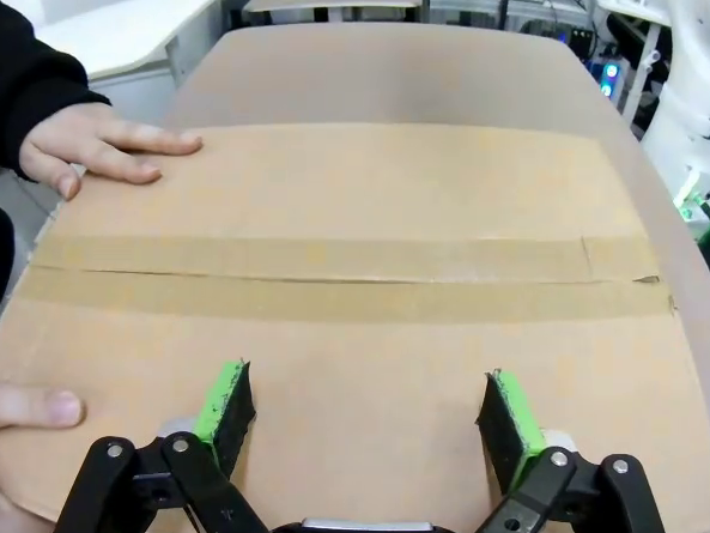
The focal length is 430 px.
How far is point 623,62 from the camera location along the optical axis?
1.66 m

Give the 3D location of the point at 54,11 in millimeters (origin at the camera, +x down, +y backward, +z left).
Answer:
(-918, -1088, 1067)

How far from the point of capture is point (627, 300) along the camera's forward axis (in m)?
0.17

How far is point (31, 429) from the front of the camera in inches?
5.51

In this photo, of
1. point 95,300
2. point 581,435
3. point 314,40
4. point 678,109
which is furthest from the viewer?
point 314,40

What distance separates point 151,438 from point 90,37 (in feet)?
3.42

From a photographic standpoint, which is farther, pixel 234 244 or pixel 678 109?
pixel 678 109

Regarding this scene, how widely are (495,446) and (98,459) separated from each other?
0.369ft

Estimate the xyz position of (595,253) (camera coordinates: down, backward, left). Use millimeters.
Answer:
(-7, -195, -121)

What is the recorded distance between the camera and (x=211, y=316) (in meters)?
0.18

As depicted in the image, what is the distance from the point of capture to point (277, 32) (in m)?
0.64

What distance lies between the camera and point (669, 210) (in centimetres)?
35.9

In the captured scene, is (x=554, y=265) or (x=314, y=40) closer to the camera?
(x=554, y=265)

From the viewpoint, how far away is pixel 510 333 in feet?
0.56

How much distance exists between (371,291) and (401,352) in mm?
32

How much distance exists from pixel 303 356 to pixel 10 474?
0.14 meters

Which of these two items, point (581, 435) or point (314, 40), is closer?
point (581, 435)

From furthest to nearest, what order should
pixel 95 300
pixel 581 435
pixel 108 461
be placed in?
pixel 95 300 → pixel 581 435 → pixel 108 461

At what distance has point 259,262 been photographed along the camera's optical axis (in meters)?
0.20

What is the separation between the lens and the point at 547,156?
0.24m

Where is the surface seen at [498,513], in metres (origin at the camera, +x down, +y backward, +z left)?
(0.051, -0.076, -0.030)

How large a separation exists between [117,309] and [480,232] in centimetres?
17.9

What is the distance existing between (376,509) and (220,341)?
0.298 ft
